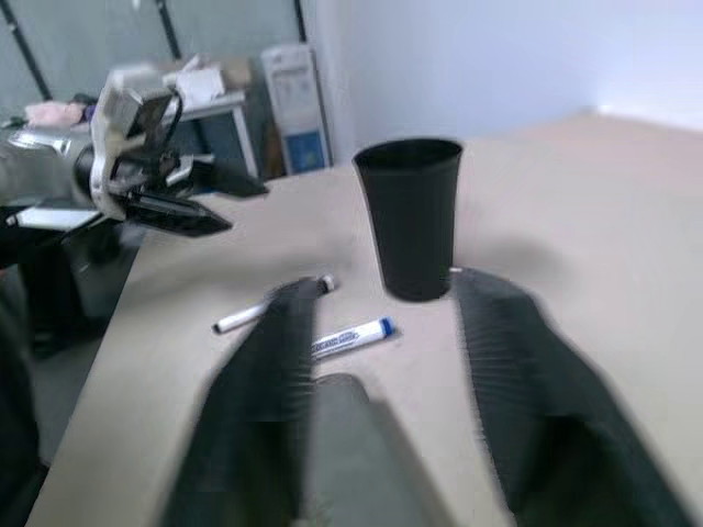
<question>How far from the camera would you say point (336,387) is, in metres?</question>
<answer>Close to 0.262 metres.</answer>
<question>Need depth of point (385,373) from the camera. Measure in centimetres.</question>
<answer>I'd say 28.3 centimetres.</answer>
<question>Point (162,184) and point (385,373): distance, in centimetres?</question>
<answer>That's roughly 22.5 centimetres.</answer>
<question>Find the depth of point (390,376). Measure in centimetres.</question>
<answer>It's about 28.0 centimetres away.</answer>
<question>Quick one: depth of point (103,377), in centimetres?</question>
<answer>That's 32.5 centimetres.</answer>
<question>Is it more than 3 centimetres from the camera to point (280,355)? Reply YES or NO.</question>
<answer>YES</answer>
